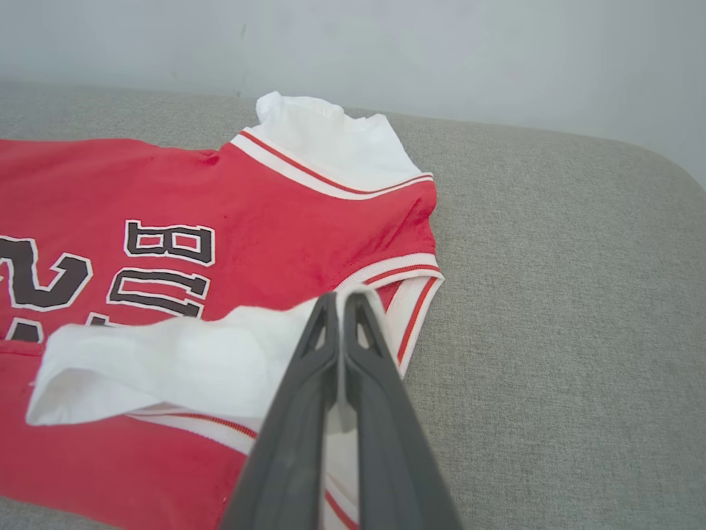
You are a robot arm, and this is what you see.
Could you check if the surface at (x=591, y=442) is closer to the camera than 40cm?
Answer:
yes
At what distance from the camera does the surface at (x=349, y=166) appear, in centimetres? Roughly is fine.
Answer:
about 29cm
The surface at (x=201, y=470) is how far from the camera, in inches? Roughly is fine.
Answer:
about 6in
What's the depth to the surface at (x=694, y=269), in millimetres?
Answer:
about 265mm
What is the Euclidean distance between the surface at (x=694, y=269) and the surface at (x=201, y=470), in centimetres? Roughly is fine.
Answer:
about 36cm
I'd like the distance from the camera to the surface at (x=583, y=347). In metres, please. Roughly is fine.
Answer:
about 0.21m
